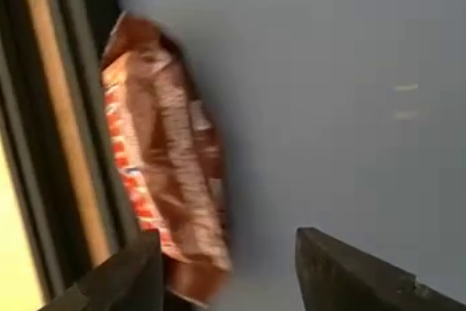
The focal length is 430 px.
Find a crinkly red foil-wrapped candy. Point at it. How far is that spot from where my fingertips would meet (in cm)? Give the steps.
Where the fingertips would meet: at (226, 253), depth ~ 11.0 cm
Crinkly red foil-wrapped candy: at (162, 152), depth ~ 13.5 cm
Ahead = object depth - fingertip depth = 13.5 - 11.0 = 2.5 cm
Right of the fingertips ~ -1.8 cm
Down from the fingertips ~ -2.7 cm
Total distance = sqrt(ahead**2 + right**2 + down**2) = sqrt(2.5**2 + (-1.8)**2 + (-2.7)**2) = 4.1 cm
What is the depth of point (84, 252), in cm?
18.0
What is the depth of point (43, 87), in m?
0.177
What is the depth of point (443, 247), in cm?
11.4
